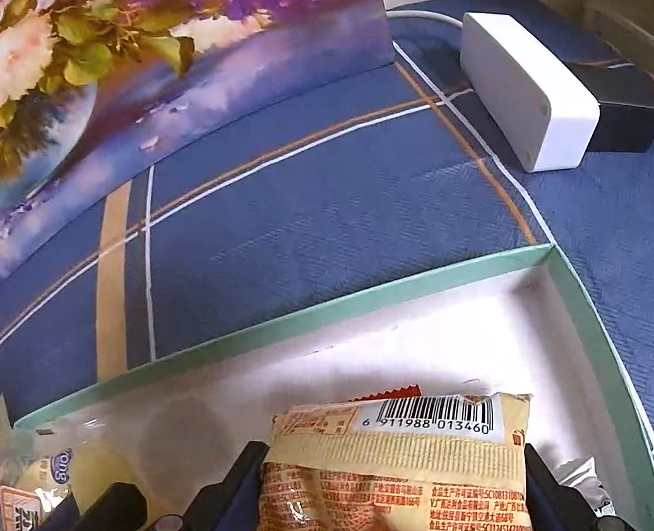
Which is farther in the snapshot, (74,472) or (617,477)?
(74,472)

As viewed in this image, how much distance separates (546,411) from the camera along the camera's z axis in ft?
0.387

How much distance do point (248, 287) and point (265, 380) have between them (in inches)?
1.94

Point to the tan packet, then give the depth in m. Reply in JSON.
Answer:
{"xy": [398, 480], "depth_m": 0.079}

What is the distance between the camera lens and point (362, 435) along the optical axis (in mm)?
93

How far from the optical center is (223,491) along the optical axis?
0.083 m

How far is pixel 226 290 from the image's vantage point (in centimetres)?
18.8

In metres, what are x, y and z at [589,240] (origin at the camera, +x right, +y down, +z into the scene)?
(0.120, -0.017, 0.151)

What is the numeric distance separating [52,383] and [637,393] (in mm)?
321

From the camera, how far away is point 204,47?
8.66 inches

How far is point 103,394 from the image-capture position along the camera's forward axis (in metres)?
0.153

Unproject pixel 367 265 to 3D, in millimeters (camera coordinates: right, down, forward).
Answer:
(18, 0, 173)

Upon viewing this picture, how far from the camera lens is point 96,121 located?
0.231 m

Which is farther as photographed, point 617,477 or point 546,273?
point 546,273

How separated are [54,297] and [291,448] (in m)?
0.242

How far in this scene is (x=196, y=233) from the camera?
21.5 cm

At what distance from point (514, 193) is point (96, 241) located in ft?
0.880

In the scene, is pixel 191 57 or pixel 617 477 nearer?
pixel 617 477
